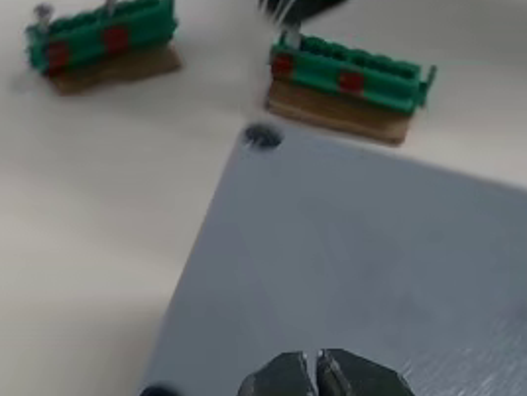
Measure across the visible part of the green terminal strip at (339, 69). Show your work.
True span ≈ 5.1 cm
Edges: (270, 52), (428, 93)
Apparent span = √((428 − 270)² + (93 − 52)²) = 163 px
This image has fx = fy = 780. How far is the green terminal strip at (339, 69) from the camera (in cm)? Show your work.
Distance from the camera = focal length × true span / apparent span = 780 × 5.1 / 163 = 24.4 cm
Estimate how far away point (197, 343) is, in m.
0.12
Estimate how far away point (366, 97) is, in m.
0.24
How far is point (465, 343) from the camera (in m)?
0.13
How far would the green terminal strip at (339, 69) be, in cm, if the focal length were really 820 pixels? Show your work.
Distance from the camera = focal length × true span / apparent span = 820 × 5.1 / 163 = 25.7 cm
